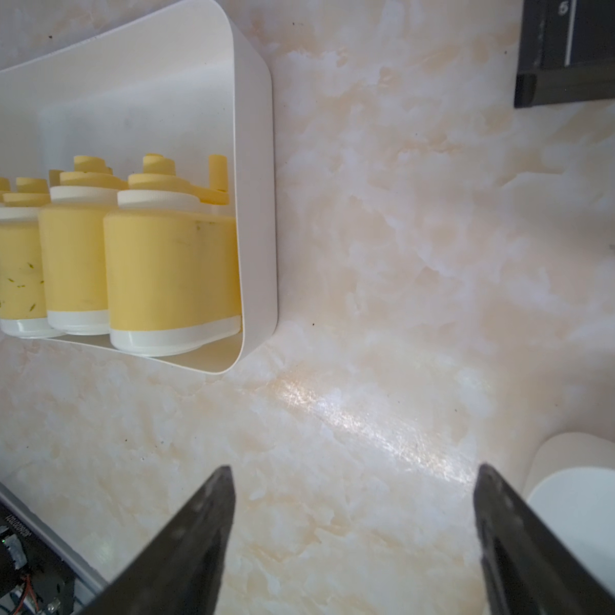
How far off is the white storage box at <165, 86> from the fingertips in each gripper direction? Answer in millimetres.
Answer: Should be 136 millimetres left, 103 millimetres up and 215 millimetres forward.
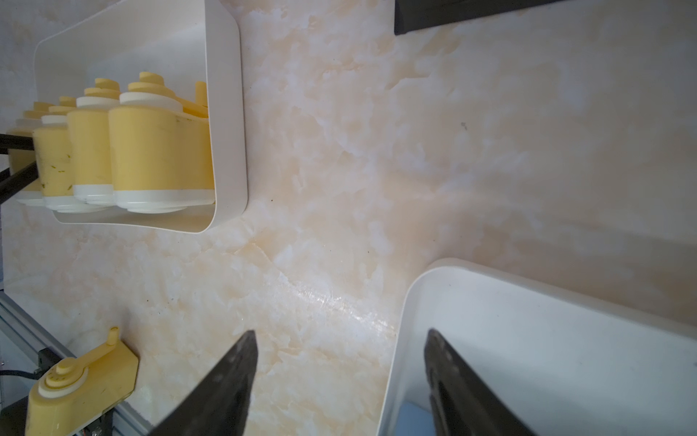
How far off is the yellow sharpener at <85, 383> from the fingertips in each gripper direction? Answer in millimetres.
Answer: Should be 279 millimetres left, 188 millimetres down and 94 millimetres forward.
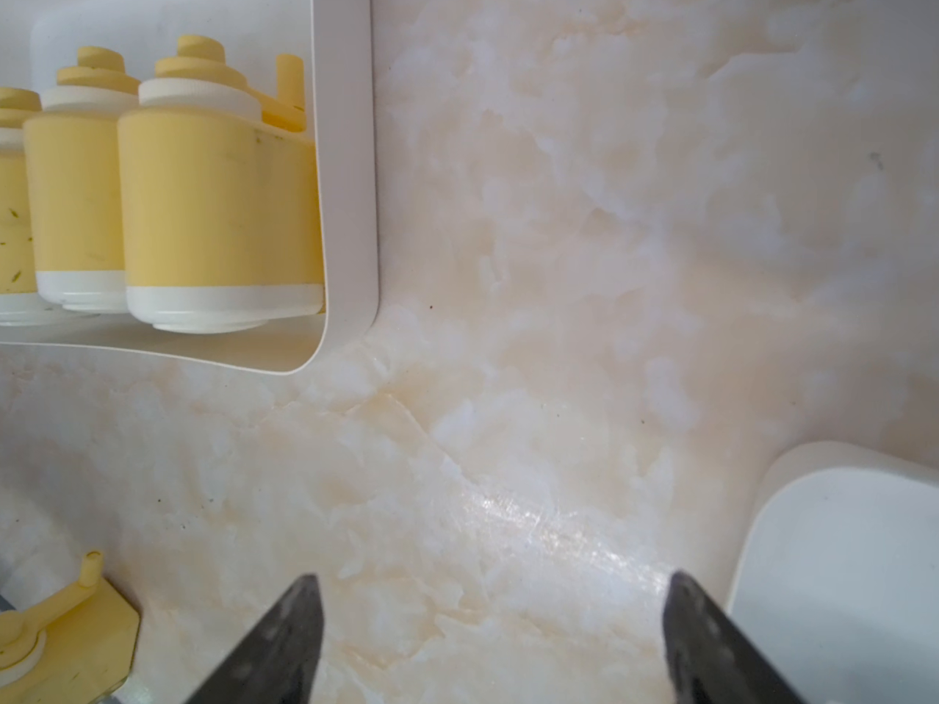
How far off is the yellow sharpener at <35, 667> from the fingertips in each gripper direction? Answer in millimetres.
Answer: Should be 248 millimetres left, 182 millimetres down and 98 millimetres forward.
